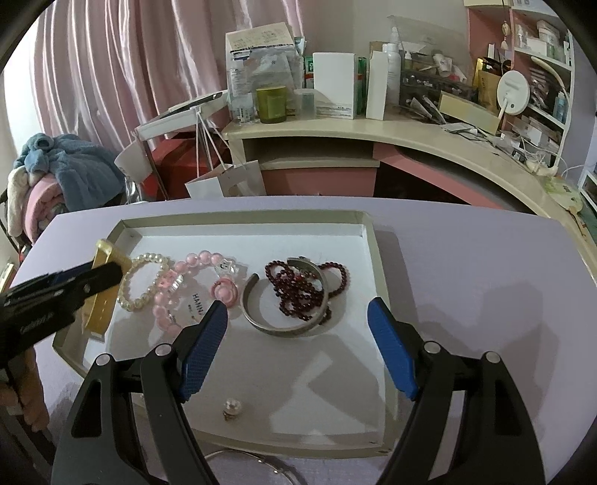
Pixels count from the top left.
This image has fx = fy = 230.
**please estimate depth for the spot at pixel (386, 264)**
Depth: 0.195 m.

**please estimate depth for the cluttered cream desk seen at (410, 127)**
Depth: 0.513 m.

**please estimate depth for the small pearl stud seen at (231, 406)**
Depth: 0.113 m.

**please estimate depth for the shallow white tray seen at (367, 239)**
Depth: 0.196 m.

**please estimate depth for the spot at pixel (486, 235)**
Depth: 0.206 m.

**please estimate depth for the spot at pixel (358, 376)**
Depth: 0.131 m.

